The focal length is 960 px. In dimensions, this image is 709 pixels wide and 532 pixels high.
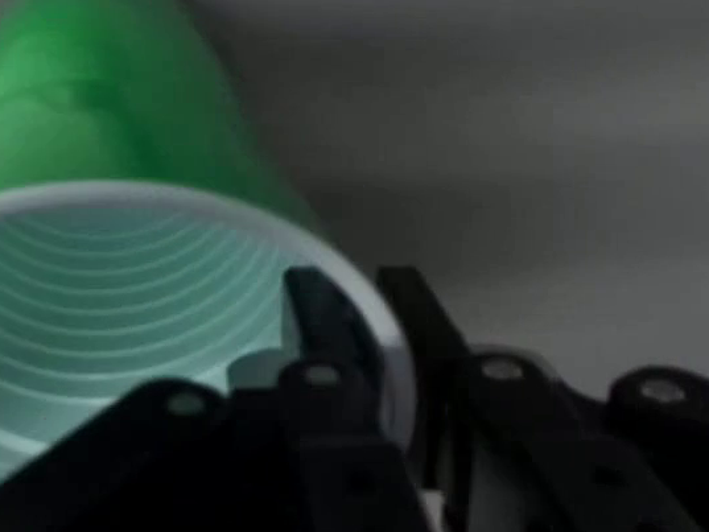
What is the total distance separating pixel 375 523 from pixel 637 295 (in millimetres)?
225

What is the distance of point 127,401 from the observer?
0.116 metres

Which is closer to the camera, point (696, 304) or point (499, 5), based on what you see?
point (499, 5)

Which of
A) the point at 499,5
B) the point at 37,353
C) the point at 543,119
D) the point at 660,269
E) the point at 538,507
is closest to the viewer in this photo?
the point at 538,507

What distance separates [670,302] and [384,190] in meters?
0.098

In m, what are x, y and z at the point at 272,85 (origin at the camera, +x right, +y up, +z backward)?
(-0.021, 0.046, -0.241)

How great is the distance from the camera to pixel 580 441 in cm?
10.9

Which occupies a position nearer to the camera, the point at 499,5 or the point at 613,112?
the point at 499,5

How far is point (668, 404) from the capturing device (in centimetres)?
12.6

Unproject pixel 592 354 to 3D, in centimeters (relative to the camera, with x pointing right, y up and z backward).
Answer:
(7.0, -2.7, -31.3)

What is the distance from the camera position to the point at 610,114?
0.264 meters

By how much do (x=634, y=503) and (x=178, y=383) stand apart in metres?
0.054

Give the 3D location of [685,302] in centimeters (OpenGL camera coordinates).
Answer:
(9.5, -1.0, -30.7)

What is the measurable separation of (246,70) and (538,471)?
15.7 cm

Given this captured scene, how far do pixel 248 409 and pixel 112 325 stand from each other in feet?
0.295

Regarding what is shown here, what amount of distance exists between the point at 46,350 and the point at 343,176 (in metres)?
0.100

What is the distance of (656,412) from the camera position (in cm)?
12.5

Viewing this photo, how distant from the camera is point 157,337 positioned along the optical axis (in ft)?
0.673

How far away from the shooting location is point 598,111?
26.3 cm

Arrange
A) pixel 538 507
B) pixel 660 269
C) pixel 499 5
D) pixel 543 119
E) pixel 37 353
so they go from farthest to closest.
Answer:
pixel 660 269, pixel 543 119, pixel 499 5, pixel 37 353, pixel 538 507

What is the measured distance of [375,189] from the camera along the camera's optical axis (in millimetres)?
264

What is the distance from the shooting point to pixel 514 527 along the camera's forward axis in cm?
11.2
